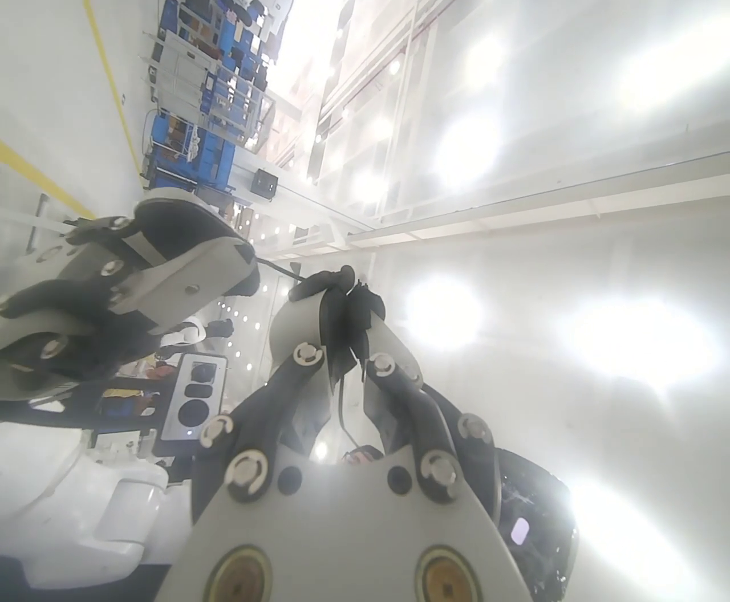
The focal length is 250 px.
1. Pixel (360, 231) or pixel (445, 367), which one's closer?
Pixel (445, 367) is in front.
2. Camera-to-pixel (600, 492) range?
Pixel (600, 492) sits about 3.50 metres away.
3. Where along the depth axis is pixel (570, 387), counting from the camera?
Roughly 3.97 metres from the viewpoint.
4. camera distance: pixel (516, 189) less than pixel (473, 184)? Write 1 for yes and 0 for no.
1
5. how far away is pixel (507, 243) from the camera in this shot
Approximately 5.11 metres.
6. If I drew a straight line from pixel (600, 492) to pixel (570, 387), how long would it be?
Around 1.38 metres.
